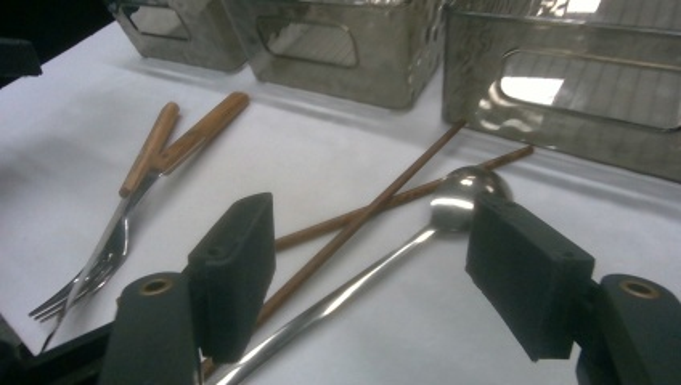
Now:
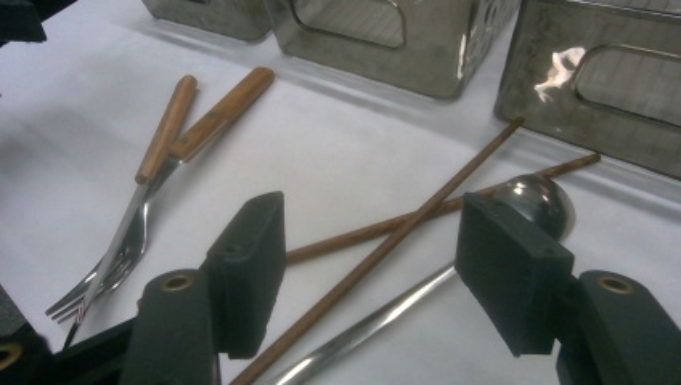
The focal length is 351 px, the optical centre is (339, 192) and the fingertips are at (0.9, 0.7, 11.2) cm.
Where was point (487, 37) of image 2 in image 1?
[433, 55]
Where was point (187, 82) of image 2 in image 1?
[170, 108]
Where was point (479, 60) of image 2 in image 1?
[428, 75]
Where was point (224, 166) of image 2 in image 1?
[202, 177]
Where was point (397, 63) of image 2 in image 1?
[356, 81]
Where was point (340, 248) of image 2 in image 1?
[304, 241]
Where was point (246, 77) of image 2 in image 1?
[223, 101]
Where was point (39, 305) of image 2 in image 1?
[22, 311]
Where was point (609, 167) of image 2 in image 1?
[541, 157]
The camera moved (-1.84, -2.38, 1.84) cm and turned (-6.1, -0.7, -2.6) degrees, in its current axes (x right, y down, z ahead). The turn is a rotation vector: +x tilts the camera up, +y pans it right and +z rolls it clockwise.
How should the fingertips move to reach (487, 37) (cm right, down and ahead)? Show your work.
Match in image 1: (433, 55)
Lens distortion: small
With the camera's turn undone = (433, 55) rotated by (6.1, 0.7, 2.6) degrees = (450, 14)
Disparity in x = 450 − 487 = -37 px
Pixels from centre = 450 − 339 = 111 px
Depth = (focal length × move right − pixels from centre × move ahead) / disparity = (351 × (-1.84) − 111 × 1.84) / (-37) = (-645.84 − 204.24) / (-37) = -850.08 / (-37) = 23.0 cm
Right of the camera ≈ 9.8 cm
Down from the camera ≈ -10.3 cm
Offset = (right, down, depth) − fingertips = (9.8, -10.3, 23.0) − (0.9, 0.7, 11.2) = (8.9, -11.0, 11.8) cm
If I closed now, would that point be between the fingertips? no
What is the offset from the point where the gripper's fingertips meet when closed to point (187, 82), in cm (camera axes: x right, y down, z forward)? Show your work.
Match in image 1: (170, 108)
Lens distortion: small
With the camera's turn undone = (170, 108) rotated by (6.1, 0.7, 2.6) degrees = (175, 60)
Disparity in y = 60 − 82 = -22 px
Pixels from centre = 60 − 192 = -132 px
Depth = (focal length × move down − pixels from centre × move ahead) / disparity = (351 × (-2.38) − (-132) × 1.84) / (-22) = (-835.38 − (-242.88)) / (-22) = -592.5 / (-22) = 26.9 cm
Right of the camera ≈ -11.8 cm
Down from the camera ≈ -8.5 cm
Offset = (right, down, depth) − fingertips = (-11.8, -8.5, 26.9) − (0.9, 0.7, 11.2) = (-12.7, -9.2, 15.7) cm
If I closed now, would that point be between the fingertips? no
